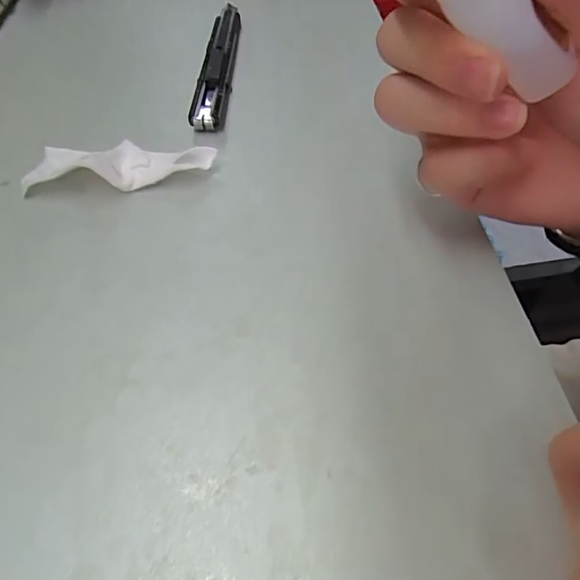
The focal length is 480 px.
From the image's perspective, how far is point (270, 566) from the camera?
0.431 feet

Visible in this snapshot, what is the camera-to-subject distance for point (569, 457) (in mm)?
95

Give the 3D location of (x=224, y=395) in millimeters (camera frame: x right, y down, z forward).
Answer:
(-21, 34, 158)

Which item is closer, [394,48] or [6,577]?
[6,577]

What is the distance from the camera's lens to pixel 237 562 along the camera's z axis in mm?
132

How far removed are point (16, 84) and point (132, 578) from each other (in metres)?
0.27

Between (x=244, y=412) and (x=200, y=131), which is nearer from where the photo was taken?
(x=244, y=412)

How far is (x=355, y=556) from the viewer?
5.24 inches

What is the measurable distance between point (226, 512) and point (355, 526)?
0.118ft

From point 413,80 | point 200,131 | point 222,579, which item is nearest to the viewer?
point 222,579

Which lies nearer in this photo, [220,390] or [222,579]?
[222,579]

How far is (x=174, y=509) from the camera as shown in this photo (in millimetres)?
140

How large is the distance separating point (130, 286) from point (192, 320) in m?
0.03

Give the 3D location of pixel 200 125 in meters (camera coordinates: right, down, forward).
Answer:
(-0.045, -0.082, 0.237)

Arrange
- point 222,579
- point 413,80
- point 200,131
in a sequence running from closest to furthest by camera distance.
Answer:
point 222,579 < point 413,80 < point 200,131

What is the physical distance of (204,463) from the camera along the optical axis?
147mm

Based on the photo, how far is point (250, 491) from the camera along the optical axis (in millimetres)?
142

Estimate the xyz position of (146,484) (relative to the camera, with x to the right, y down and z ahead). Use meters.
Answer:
(-0.042, 0.056, 0.144)

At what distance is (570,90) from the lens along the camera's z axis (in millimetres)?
146

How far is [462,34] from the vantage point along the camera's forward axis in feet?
0.43

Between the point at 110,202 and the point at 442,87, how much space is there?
5.71 inches

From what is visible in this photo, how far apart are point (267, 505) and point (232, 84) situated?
218 millimetres
